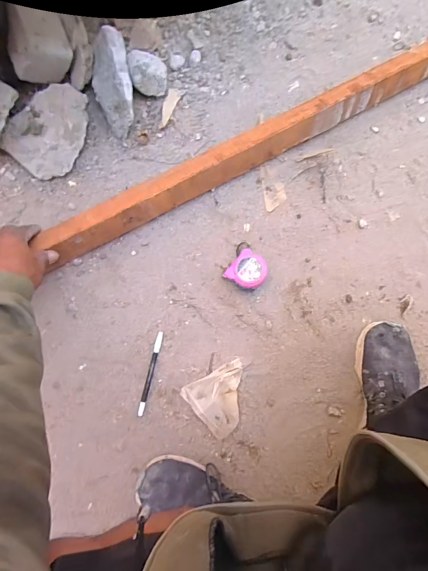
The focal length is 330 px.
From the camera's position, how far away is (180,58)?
2.130ft

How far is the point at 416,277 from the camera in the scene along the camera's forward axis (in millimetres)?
660

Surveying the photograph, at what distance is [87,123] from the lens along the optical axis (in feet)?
1.995

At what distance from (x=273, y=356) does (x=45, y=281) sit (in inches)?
16.87

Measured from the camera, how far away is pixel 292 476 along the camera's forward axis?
2.002 ft

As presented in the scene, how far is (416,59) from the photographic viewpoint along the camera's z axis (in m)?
0.635

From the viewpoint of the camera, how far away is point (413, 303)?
65.2 cm

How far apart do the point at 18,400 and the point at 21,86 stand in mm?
581

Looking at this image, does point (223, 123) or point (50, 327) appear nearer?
point (50, 327)

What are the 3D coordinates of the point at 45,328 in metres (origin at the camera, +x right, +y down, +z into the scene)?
(-0.291, 0.073, 0.574)

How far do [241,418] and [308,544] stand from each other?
29.2 cm

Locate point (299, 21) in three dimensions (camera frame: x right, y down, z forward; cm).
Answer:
(17.8, -55.0, 69.3)

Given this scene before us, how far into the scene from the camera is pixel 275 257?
63.9cm

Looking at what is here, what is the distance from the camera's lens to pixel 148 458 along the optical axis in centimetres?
57.6

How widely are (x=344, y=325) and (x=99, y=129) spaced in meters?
0.598

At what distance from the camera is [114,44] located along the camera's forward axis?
55.9 cm

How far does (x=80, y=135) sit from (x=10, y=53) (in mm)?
170

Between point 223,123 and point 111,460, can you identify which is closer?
point 111,460

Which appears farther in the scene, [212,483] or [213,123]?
[213,123]

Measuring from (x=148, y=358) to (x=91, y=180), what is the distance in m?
0.346

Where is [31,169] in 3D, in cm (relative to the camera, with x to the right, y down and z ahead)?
(-32.7, -20.7, 59.6)
